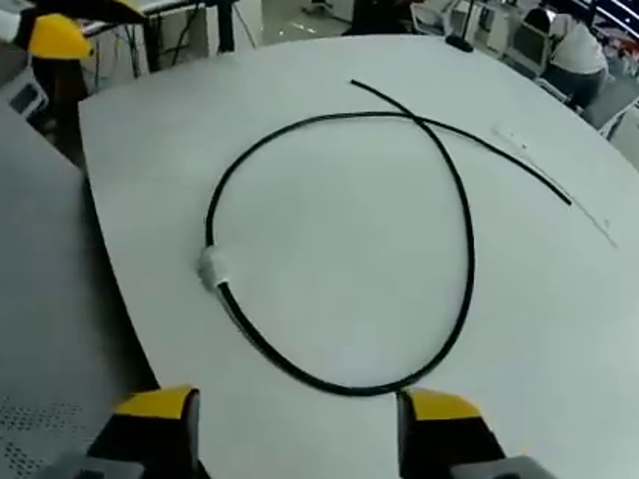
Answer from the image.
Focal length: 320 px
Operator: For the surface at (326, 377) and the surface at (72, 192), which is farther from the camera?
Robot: the surface at (72, 192)
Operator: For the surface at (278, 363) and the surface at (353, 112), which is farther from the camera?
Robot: the surface at (353, 112)
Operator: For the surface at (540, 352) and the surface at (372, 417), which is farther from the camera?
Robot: the surface at (540, 352)
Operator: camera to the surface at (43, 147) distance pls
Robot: around 0.243 m
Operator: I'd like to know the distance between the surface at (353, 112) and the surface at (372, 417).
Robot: around 0.383 m
